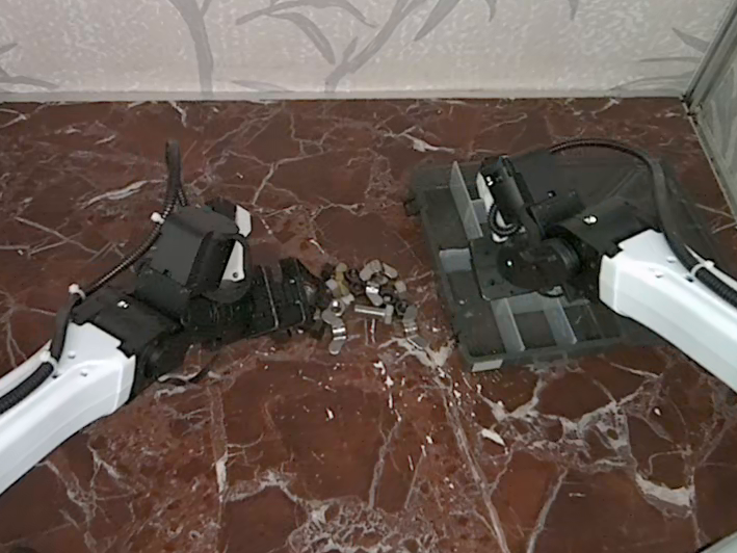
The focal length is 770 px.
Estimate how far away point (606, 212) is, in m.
0.630
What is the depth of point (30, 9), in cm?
115.3
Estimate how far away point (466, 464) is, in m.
0.874
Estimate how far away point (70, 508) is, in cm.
84.0
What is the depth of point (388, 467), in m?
0.873
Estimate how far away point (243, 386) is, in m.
0.932
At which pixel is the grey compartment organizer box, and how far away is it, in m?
(497, 319), 0.984 m
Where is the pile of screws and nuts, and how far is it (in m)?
(372, 293), 1.001 m
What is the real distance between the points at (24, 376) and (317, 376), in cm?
47.8
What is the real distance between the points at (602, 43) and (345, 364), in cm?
67.1
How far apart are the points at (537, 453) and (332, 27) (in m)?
0.665
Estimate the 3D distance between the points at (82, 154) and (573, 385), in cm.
76.6
